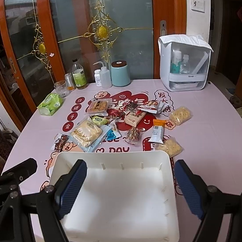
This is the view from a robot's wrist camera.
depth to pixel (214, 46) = 2434 mm
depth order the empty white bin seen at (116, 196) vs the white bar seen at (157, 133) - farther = the white bar
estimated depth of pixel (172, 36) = 524 mm
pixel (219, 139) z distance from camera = 426 mm
